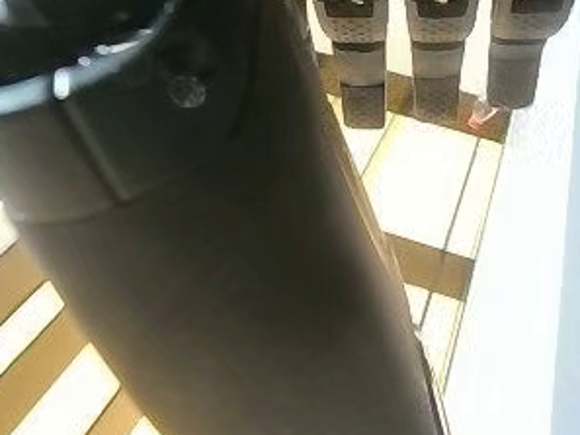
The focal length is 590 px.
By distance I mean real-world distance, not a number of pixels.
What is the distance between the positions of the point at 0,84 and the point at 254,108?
2.3cm

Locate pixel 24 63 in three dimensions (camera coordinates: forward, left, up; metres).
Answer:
(0.060, 0.024, 0.014)

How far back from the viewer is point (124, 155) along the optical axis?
6.0 centimetres

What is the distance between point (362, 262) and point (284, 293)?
1.0cm

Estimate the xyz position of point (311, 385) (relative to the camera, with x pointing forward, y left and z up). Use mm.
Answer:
(70, -3, -20)

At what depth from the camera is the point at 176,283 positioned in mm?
65

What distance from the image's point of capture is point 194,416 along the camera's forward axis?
0.246 ft

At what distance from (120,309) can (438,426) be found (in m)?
0.047

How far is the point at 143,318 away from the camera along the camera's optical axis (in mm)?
69

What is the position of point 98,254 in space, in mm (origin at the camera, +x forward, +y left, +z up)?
(66, 20, -4)

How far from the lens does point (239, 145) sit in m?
0.059

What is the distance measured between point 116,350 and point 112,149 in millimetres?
26

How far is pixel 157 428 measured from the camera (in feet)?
0.266

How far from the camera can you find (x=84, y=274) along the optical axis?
0.068 meters

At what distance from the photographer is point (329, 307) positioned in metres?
0.066

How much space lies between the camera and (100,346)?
0.246 feet
